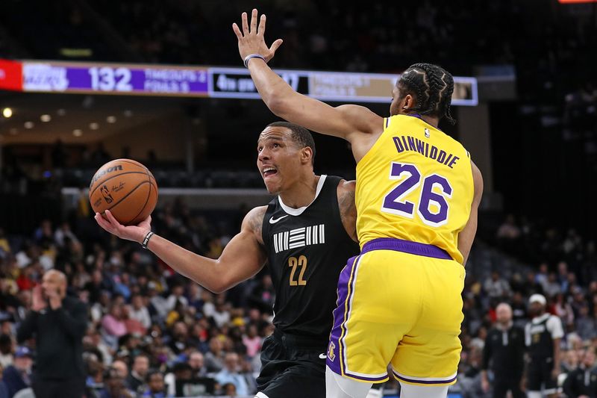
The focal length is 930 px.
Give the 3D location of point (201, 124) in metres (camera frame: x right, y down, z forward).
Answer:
(-2.89, -2.21, 27.47)

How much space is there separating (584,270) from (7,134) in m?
16.2

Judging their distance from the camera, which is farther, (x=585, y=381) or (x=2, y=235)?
(x=2, y=235)

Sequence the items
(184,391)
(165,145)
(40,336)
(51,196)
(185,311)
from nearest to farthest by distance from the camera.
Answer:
1. (40,336)
2. (184,391)
3. (185,311)
4. (51,196)
5. (165,145)

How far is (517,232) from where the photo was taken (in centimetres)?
2355

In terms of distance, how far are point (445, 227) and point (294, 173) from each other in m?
0.95

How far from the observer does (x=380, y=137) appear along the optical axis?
4.00 m

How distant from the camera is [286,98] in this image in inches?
157

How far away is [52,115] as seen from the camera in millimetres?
24641

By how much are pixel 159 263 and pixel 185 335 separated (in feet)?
13.2

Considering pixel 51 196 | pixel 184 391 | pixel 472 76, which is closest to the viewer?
pixel 184 391

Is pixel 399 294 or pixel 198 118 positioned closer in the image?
pixel 399 294

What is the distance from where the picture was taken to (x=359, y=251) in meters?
4.60

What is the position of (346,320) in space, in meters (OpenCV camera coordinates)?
(0.20, 0.51, 3.89)

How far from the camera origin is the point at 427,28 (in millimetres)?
26141

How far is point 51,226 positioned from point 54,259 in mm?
3082

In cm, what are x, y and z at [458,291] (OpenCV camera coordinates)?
(68, 39, 391)

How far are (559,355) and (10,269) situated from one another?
835cm

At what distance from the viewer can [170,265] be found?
4629 millimetres

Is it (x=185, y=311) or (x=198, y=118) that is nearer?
(x=185, y=311)

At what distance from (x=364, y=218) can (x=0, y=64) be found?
46.7 feet

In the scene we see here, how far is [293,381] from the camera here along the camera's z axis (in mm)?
4383

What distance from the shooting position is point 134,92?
18047mm
